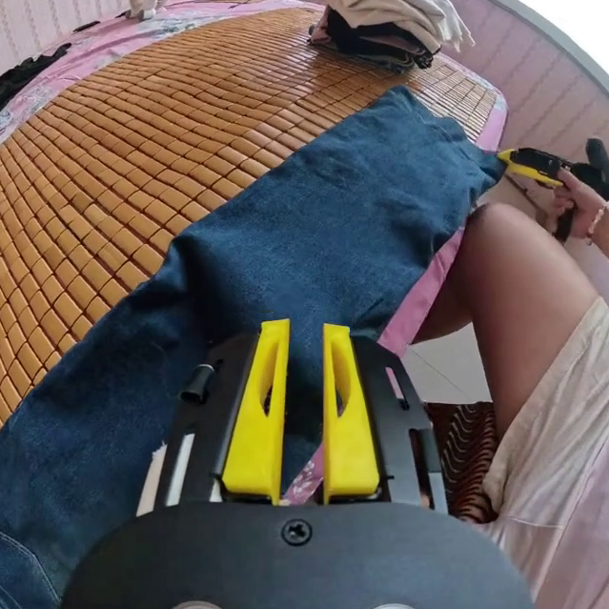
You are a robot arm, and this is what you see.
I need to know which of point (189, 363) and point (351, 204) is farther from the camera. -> point (351, 204)
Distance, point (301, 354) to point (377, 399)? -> about 15.3 centimetres
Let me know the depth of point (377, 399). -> about 8.1 centimetres
